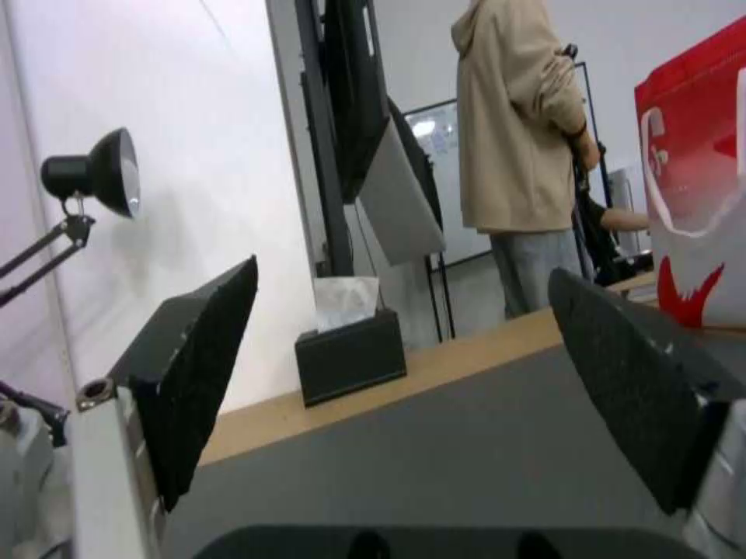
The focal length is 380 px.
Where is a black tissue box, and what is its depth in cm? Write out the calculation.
Position in the image: (353, 358)
Endpoints: (299, 372), (401, 342)
Apparent size = √((401 − 299)² + (372 − 342)²) = 106 px
True size ≈ 19.4 cm
Distance from the camera = focal length × true size / apparent size = 380 × 19.4 / 106 = 69.5 cm
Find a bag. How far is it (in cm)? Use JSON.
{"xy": [692, 98], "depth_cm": 43.8}
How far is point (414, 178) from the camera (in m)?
1.847
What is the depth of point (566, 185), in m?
1.296
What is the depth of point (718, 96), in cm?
41.3
